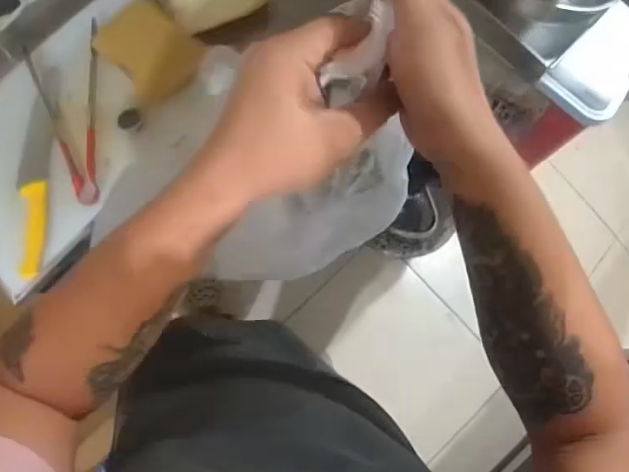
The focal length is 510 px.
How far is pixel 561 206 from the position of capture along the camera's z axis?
1.426 metres

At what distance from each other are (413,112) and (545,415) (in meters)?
0.209

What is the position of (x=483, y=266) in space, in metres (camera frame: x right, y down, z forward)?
(0.105, 0.019, 0.306)

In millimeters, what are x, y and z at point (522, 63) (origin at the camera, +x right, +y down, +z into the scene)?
(278, -223, 608)

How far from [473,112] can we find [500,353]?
6.31 inches

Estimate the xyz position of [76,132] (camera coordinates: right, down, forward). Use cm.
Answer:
(-33.4, -14.6, 65.6)

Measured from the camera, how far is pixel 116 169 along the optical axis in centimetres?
65.6

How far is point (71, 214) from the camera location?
2.093 feet

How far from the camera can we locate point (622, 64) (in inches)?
23.56

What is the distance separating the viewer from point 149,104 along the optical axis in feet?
2.194

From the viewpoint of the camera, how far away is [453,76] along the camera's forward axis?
0.825 ft

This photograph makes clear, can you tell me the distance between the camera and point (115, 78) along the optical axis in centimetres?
67.1

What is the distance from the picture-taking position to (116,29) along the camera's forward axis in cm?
69.6

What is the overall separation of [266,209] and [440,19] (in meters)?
0.239

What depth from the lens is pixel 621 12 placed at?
1.922 feet
